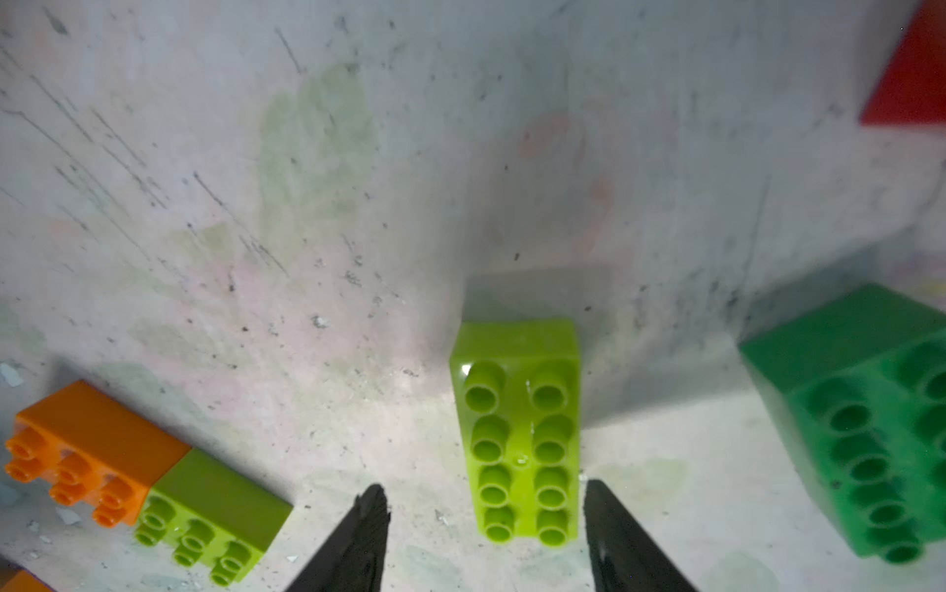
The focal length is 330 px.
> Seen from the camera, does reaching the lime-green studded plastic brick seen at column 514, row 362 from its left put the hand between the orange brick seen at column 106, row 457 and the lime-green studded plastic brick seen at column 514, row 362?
Yes
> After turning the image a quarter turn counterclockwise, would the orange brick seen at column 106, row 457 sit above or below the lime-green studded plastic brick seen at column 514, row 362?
Below
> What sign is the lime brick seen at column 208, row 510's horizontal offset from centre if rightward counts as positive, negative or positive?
Negative
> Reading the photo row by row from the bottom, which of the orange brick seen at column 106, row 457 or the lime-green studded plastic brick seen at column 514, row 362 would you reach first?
The orange brick
